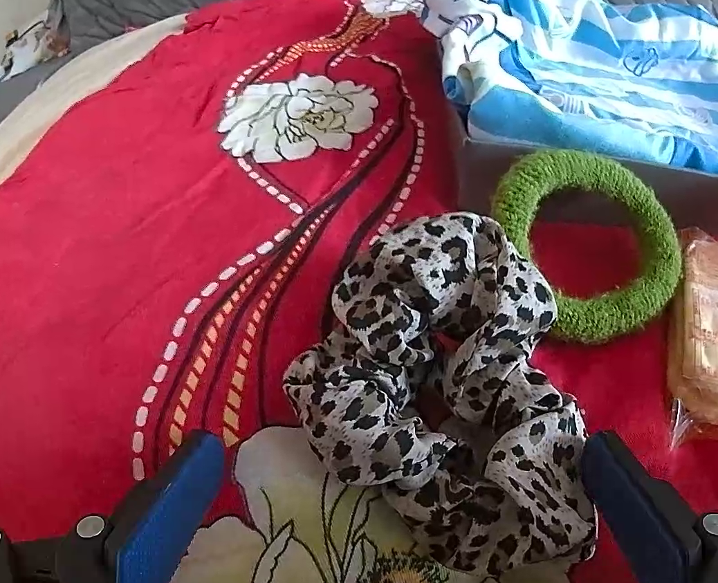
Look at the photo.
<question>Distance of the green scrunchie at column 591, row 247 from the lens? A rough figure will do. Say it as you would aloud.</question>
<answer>Sixteen centimetres.</answer>
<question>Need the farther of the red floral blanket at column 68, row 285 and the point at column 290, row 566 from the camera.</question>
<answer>The red floral blanket at column 68, row 285.</answer>
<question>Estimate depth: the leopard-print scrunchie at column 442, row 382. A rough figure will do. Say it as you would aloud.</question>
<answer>Eleven centimetres.</answer>
